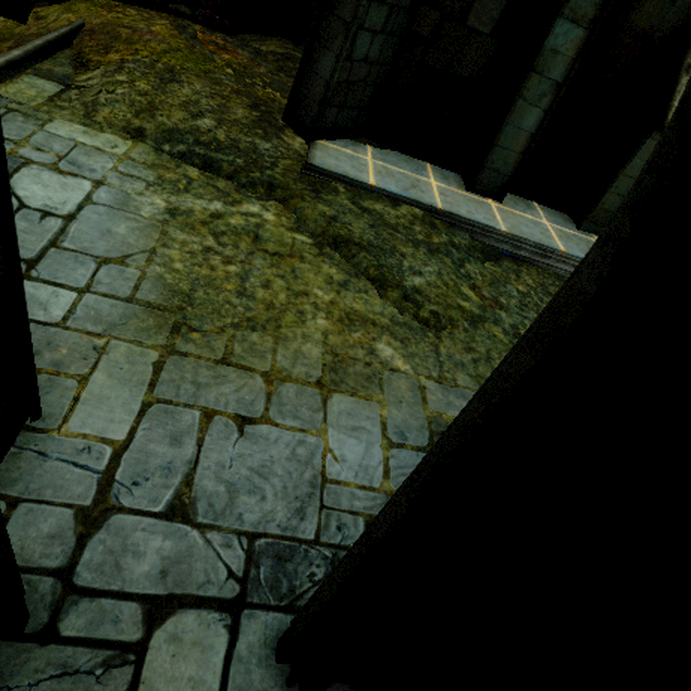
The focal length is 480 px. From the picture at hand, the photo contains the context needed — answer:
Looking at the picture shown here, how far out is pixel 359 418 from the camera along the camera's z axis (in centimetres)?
418

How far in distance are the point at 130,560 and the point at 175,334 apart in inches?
75.3

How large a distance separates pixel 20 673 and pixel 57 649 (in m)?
0.16

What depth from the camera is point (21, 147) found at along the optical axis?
5295 millimetres

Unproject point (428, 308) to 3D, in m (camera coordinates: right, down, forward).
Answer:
(0.99, -0.43, 5.64)

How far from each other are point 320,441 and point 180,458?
1.08m

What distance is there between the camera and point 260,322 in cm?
461

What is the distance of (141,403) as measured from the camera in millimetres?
3575

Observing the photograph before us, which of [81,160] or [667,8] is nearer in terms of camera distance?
[81,160]

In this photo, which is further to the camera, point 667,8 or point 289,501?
point 667,8

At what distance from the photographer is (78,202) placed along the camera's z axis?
4.96m

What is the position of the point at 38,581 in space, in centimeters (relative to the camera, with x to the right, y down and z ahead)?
(-165, 127, 260)

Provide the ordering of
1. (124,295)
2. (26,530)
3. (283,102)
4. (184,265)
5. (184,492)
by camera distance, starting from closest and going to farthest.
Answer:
(26,530) < (184,492) < (124,295) < (184,265) < (283,102)

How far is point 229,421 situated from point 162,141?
14.5 ft

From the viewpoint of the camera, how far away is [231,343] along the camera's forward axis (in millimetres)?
4292

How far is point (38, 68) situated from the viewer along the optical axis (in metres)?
6.71

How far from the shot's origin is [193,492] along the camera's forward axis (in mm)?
3221

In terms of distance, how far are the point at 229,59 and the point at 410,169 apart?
3.77 m

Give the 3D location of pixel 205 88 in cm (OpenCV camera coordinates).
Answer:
(-213, -393, 742)

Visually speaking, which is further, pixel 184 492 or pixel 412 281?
pixel 412 281

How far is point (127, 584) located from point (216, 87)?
23.9 feet

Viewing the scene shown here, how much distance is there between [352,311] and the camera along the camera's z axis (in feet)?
17.1

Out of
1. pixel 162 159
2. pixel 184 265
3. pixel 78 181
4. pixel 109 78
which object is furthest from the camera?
pixel 109 78
